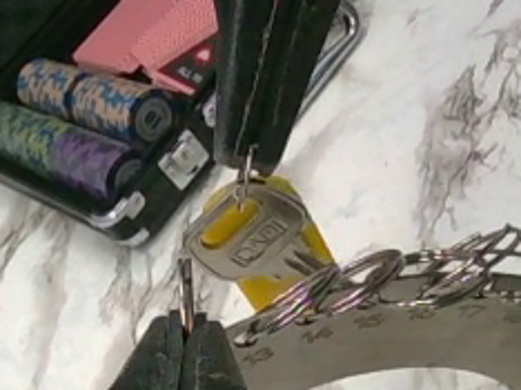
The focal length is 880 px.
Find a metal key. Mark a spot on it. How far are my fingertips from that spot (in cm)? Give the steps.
Where the fingertips would meet: at (188, 343), depth ≈ 14.9 cm
Metal key: at (268, 246), depth ≈ 18.2 cm
Ahead = object depth - fingertip depth = 18.2 - 14.9 = 3.3 cm
Right of the fingertips ≈ 1.5 cm
Down from the fingertips ≈ -1.6 cm
Distance = √(ahead² + right² + down²) = √(3.3² + 1.5² + (-1.6)²) = 4.0 cm
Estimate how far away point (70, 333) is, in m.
0.511
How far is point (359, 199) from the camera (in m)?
0.459
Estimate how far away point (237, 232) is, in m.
0.180
